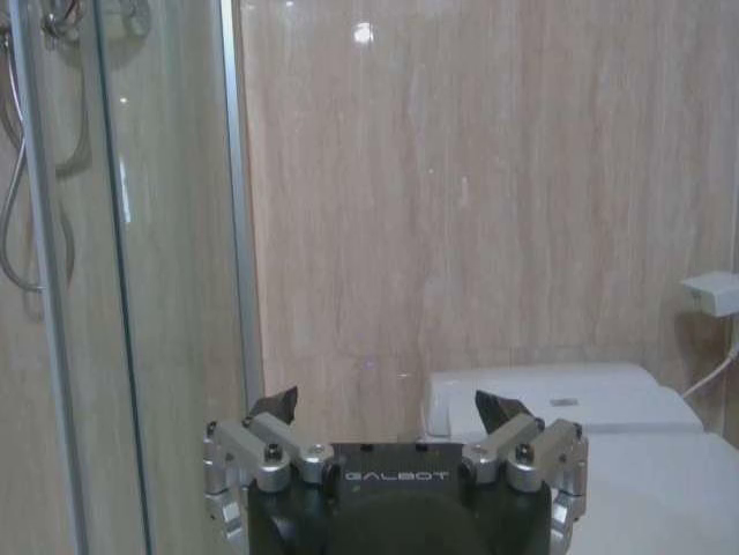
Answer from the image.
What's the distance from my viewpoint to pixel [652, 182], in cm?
81.4
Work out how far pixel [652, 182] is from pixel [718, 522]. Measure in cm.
56.5
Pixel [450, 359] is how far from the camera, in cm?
86.2
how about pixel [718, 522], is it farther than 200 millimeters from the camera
yes
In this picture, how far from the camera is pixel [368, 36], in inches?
31.4
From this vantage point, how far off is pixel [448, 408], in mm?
653
